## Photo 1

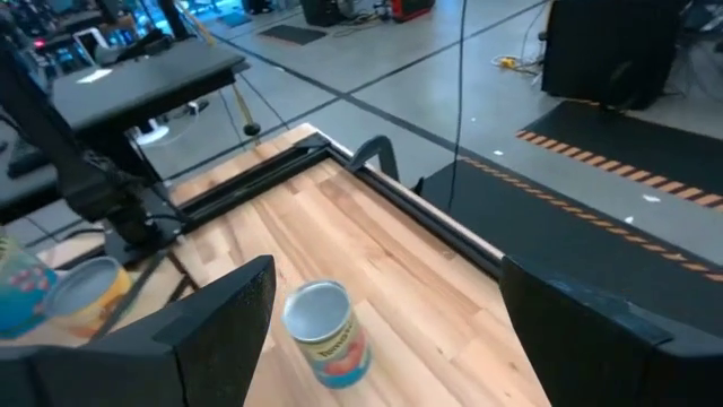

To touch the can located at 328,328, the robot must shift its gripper 1.5 in to the left, 6.5 in down and 7.0 in forward.
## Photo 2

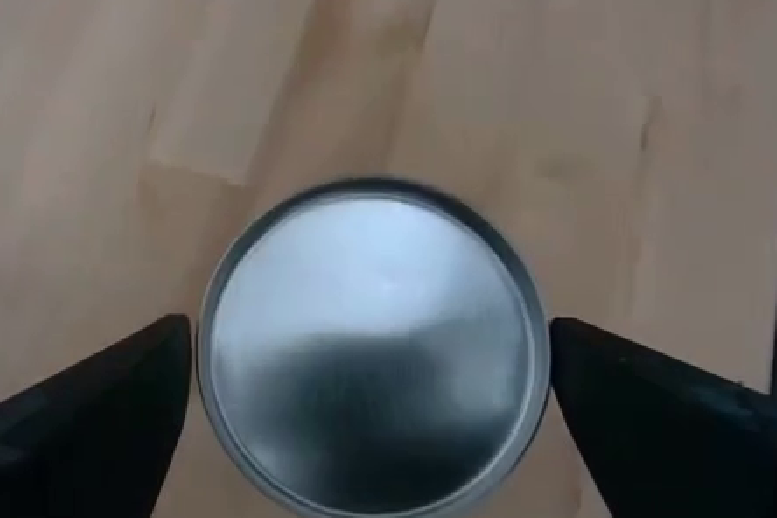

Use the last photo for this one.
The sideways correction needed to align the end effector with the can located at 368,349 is 0.1 in to the left.
